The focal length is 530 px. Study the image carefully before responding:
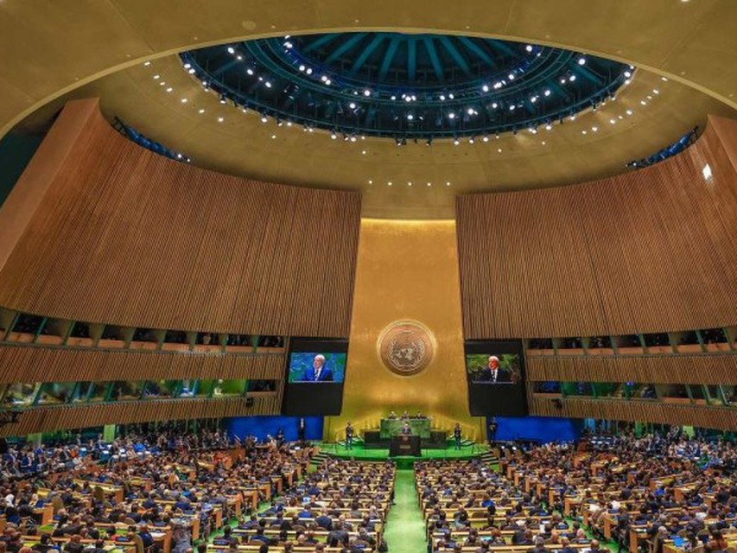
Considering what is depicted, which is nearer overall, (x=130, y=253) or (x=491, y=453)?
(x=130, y=253)

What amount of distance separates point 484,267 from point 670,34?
1568 centimetres

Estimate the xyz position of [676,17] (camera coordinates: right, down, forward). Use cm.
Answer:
(524, -439, 884)

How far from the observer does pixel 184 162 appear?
2124cm

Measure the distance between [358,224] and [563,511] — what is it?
49.4 feet

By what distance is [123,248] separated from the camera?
61.4ft

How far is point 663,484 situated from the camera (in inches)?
599

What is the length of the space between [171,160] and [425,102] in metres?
9.88

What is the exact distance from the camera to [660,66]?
10288mm

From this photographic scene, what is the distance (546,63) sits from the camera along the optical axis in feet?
58.7

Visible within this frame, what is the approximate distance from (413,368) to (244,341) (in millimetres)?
8870

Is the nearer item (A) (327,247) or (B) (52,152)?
(B) (52,152)

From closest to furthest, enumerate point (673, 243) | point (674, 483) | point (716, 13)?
point (716, 13) < point (674, 483) < point (673, 243)

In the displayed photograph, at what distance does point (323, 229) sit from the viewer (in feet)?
79.4

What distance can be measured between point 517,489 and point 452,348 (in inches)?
470

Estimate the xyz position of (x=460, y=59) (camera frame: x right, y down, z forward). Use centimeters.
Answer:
(339, -796, 1935)

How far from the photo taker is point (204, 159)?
22227mm

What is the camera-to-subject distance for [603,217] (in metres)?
21.4

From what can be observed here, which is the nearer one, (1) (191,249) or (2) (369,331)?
(1) (191,249)

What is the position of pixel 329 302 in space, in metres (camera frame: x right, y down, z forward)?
(-1.76, 1.20, 24.23)

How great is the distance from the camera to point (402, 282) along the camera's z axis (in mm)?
28252

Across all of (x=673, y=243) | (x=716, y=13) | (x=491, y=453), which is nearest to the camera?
(x=716, y=13)

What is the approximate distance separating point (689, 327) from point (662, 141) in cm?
687
